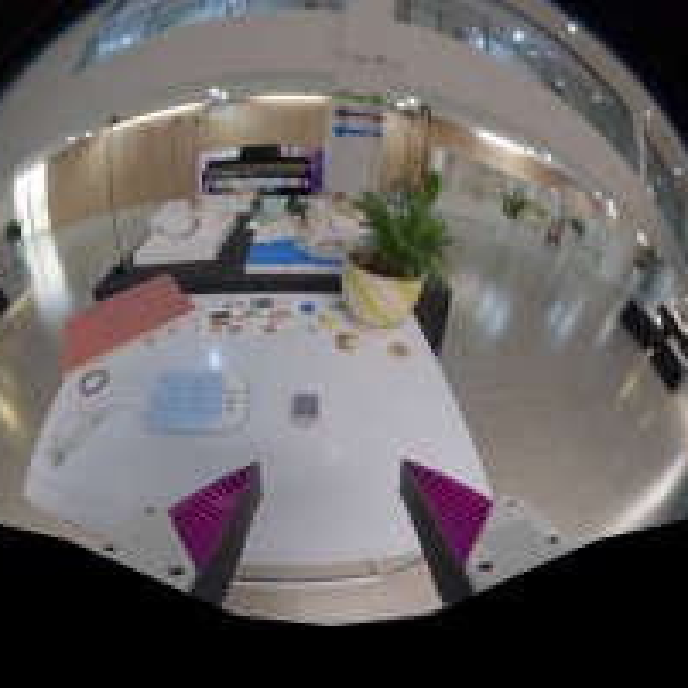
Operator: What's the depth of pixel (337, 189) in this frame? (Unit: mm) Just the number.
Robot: 3258
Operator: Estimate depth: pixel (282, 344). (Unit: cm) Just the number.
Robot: 60.5
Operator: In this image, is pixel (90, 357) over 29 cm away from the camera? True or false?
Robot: true
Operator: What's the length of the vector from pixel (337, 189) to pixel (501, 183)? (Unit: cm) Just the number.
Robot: 390.4
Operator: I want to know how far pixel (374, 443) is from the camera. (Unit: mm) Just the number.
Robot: 449
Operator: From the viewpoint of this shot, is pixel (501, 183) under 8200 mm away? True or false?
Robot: true
